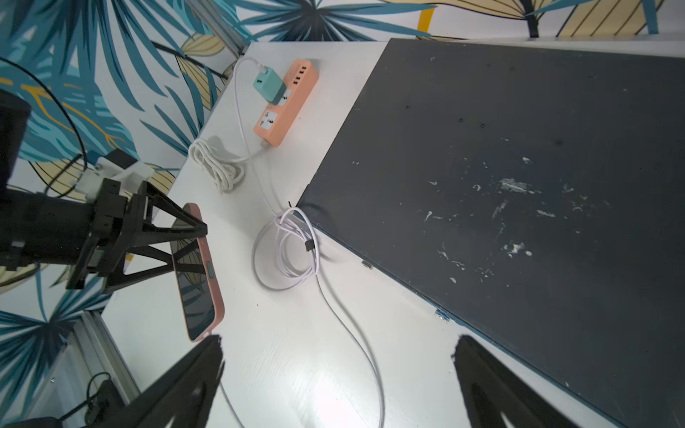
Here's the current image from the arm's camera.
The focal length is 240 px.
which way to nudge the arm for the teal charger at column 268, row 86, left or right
left
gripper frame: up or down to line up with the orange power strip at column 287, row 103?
up
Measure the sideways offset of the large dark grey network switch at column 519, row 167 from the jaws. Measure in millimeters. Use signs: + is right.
181
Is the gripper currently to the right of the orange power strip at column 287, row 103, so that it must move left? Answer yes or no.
yes
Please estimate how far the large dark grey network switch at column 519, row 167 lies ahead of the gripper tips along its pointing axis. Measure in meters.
0.172
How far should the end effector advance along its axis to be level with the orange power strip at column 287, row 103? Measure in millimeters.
410
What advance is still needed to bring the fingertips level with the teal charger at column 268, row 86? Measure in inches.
15.8
